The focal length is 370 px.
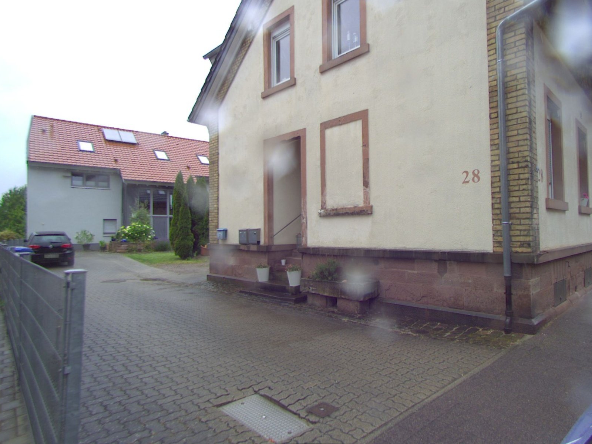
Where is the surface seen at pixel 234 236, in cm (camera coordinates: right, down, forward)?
(-181, 43, 1094)

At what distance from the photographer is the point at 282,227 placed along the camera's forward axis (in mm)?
10087

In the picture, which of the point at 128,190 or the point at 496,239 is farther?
the point at 128,190

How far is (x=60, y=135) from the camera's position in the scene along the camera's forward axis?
28099 mm

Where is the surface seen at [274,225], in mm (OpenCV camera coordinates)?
(-574, 101, 9892)

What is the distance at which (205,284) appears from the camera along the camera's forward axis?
11091 mm

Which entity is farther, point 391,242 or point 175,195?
point 175,195

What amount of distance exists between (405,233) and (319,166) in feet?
8.74

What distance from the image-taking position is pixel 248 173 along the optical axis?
10439 mm

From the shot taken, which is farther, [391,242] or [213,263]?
[213,263]

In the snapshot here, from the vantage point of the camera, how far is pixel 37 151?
25357 mm

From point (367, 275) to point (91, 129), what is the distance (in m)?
30.8

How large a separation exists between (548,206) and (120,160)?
1128 inches

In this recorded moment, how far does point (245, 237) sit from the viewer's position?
10.3m

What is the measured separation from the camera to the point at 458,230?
599 cm

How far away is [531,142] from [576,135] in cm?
362

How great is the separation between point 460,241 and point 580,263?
3408 millimetres

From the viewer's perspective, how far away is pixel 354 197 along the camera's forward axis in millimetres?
7601

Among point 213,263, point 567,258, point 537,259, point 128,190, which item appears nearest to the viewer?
point 537,259

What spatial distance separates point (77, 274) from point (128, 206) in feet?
47.3

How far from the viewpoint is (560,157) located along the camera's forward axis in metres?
6.80

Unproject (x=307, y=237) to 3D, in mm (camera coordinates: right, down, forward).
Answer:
(269, 355, 8603)

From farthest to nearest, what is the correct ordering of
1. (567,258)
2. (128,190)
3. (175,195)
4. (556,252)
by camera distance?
(128,190) → (175,195) → (567,258) → (556,252)
